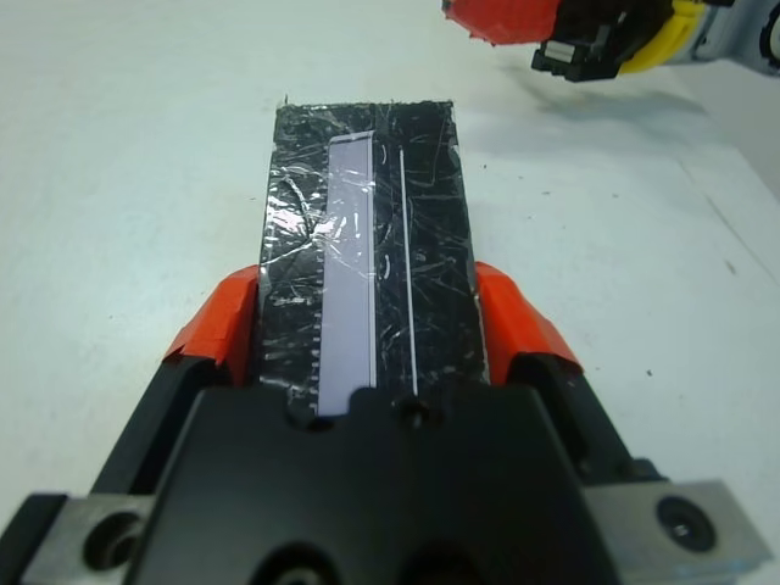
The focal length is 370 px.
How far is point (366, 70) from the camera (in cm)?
24.1
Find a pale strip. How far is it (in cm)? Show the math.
Location: (351, 255)
Endpoints: (325, 273), (375, 273)
Size in pixels = 375 - 325 = 50 px
Physical size ≈ 1.5 cm
Distance from the camera = focal length × physical size / size in pixels = 370 × 1.5 / 50 = 11.1 cm
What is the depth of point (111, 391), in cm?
10.8
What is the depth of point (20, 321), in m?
0.12
